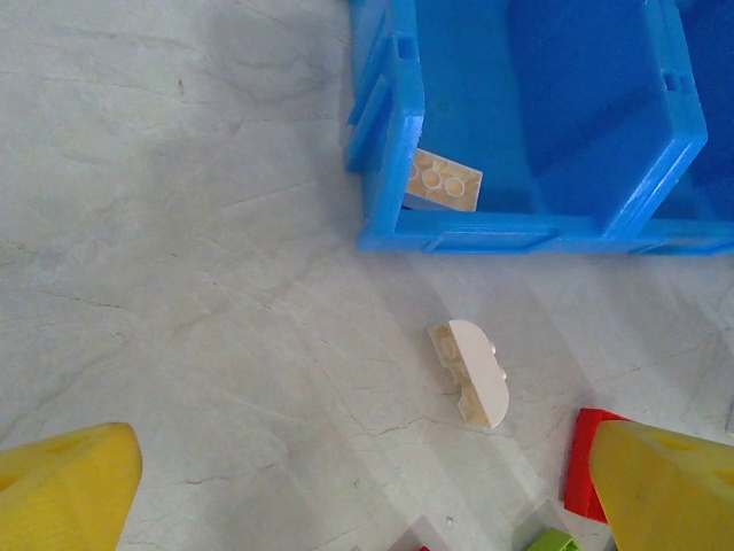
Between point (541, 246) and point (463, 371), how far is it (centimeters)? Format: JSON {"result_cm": 9.0}
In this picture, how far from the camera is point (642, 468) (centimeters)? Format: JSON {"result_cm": 7.7}
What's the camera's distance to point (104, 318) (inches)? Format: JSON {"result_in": 9.5}
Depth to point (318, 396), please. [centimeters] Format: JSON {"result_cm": 25.9}
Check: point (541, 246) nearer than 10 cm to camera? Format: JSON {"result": false}
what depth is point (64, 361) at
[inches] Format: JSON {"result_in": 9.1}
